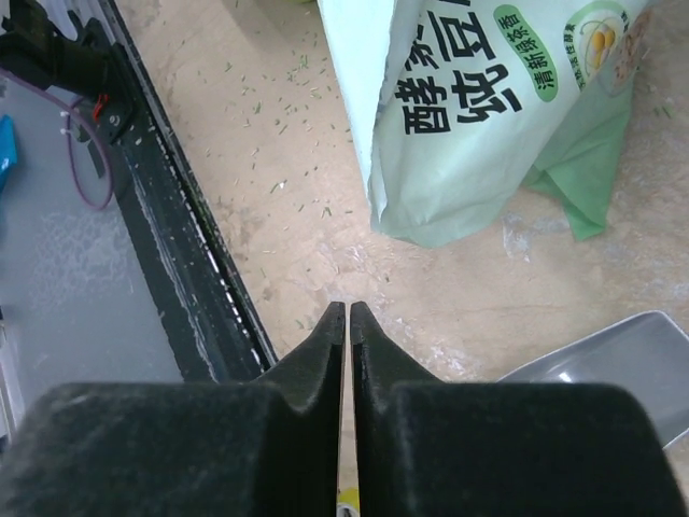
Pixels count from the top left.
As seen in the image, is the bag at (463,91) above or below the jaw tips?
Above
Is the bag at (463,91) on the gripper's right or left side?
Right
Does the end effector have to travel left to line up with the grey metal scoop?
No
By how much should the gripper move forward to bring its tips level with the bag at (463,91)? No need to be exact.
Around 0.08 m
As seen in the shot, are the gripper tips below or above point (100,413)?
Above
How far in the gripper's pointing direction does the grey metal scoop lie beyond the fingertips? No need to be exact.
Around 0.03 m
